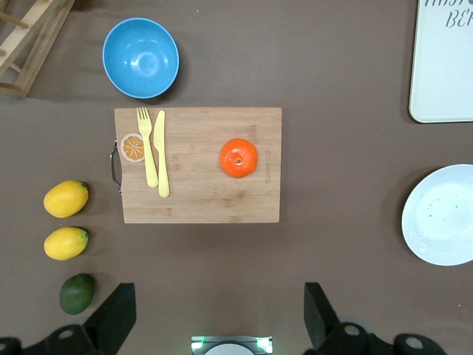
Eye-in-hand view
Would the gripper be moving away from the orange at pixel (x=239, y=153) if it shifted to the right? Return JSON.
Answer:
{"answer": false}
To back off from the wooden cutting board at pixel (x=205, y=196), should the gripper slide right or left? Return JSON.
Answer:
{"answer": "right"}
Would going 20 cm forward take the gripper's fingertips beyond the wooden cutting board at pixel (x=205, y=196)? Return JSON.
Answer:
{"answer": false}
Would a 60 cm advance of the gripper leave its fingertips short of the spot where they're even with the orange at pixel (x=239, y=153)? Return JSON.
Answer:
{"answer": false}
